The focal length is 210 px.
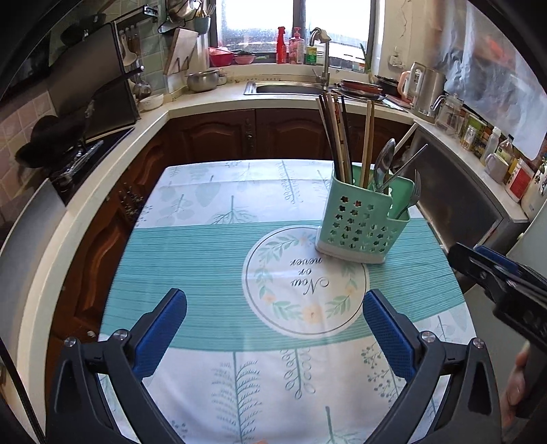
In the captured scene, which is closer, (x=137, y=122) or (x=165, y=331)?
(x=165, y=331)

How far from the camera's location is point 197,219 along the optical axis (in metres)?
0.401

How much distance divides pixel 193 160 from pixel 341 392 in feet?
3.059

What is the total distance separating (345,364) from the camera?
0.749ft

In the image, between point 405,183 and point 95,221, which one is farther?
point 95,221

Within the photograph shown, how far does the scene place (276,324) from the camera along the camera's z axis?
0.270 metres

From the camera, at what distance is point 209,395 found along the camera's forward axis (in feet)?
0.653

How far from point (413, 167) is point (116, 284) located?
115.8cm

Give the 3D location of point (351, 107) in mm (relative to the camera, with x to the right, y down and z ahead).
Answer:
(327, -509, 708)

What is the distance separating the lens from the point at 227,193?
455 mm

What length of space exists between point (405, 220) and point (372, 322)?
0.760 feet

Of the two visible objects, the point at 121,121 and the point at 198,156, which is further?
the point at 198,156

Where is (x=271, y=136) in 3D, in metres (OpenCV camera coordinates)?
(-0.003, -0.393, 0.800)

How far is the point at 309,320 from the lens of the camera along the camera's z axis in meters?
0.275

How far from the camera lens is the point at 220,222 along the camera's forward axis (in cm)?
39.7

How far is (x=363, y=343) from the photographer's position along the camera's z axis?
247 mm

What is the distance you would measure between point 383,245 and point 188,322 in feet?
1.047

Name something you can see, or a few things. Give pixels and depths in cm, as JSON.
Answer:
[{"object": "counter", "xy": [205, 259], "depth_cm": 34.0}]
